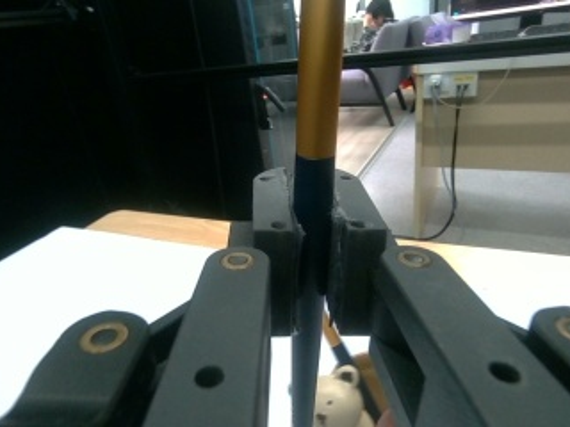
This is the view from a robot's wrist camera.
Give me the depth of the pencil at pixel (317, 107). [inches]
Roughly 3.3 inches from the viewpoint.

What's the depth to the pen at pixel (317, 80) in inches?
It's roughly 3.2 inches from the lens.

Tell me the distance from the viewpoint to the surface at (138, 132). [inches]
I'd say 56.4 inches.

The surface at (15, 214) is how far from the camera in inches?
47.6 inches or so.

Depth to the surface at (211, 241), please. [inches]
21.2 inches from the camera.

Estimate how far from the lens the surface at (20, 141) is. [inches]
Around 47.3 inches.

